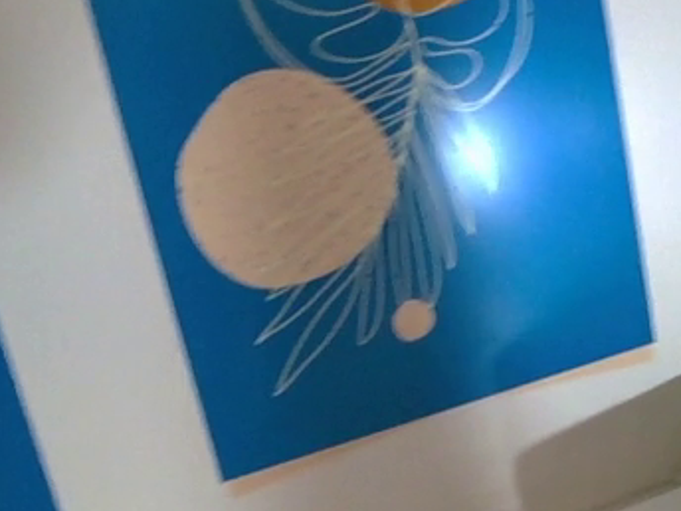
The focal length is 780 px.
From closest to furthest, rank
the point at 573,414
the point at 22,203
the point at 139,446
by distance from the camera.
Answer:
1. the point at 22,203
2. the point at 139,446
3. the point at 573,414

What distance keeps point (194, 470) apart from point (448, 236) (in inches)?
11.15

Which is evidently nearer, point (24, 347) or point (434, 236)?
point (24, 347)

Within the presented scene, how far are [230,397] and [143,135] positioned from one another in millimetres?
215

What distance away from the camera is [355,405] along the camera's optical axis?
0.658m

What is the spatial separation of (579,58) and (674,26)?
0.099 m

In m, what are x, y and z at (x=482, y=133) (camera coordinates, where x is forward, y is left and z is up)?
(0.652, -0.120, 0.102)

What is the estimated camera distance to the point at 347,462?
66.4 cm

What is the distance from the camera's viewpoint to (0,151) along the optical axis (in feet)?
1.881

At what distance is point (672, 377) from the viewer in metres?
0.725

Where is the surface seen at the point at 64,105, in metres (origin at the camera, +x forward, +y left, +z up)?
(0.578, 0.198, 0.108)

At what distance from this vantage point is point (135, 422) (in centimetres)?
62.1

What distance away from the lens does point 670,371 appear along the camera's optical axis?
2.374 ft

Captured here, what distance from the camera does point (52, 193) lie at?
1.918 feet

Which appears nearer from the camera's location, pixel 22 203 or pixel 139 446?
pixel 22 203

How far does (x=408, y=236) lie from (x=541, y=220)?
122 millimetres

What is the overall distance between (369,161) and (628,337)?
29.9 cm

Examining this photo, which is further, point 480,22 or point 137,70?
point 480,22

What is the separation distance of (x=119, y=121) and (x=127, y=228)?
7.9cm

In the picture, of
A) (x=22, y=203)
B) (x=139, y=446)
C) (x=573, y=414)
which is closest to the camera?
(x=22, y=203)

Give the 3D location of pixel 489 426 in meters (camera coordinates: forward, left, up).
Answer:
(0.689, -0.134, -0.154)

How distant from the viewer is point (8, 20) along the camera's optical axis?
56.3cm

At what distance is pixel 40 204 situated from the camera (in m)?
0.584
